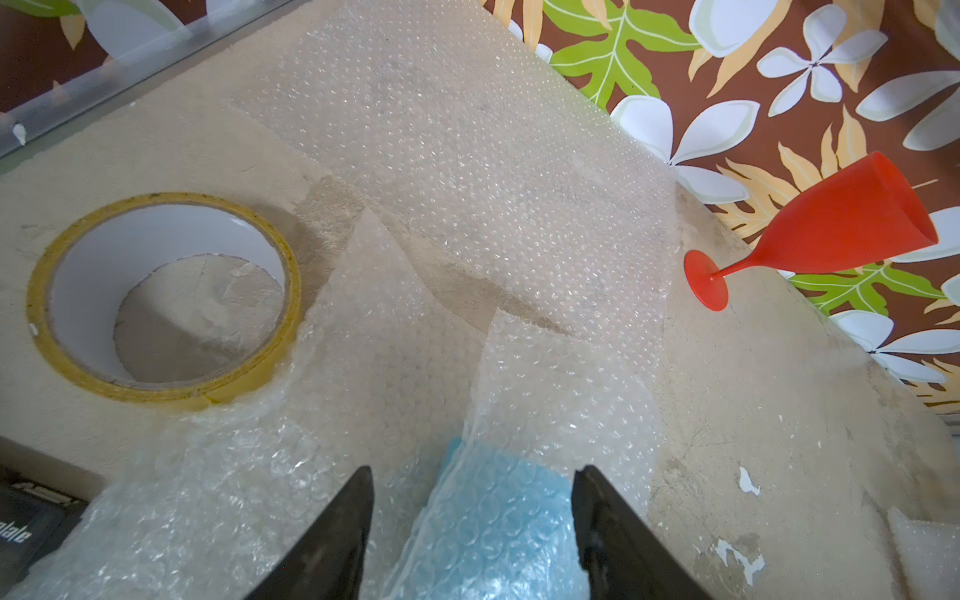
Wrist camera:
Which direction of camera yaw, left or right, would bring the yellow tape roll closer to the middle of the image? Left.
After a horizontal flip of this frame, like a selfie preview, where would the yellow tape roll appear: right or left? Right.
